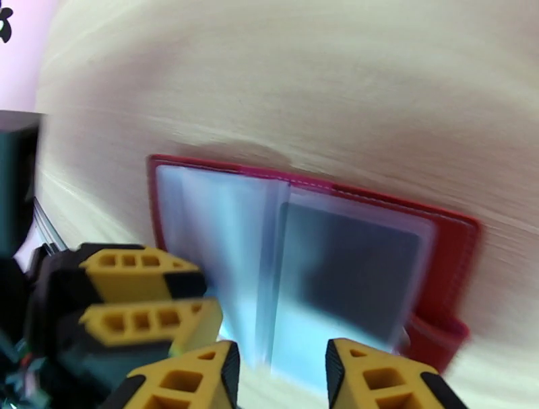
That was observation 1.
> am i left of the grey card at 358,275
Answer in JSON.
{"value": true}
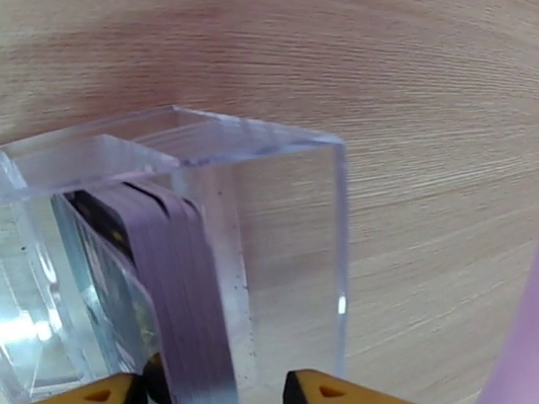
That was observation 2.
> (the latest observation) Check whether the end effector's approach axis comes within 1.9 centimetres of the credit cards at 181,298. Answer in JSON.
{"value": false}
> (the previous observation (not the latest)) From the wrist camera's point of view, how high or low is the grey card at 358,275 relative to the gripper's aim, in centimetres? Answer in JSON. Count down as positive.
{"down_cm": -1.6}
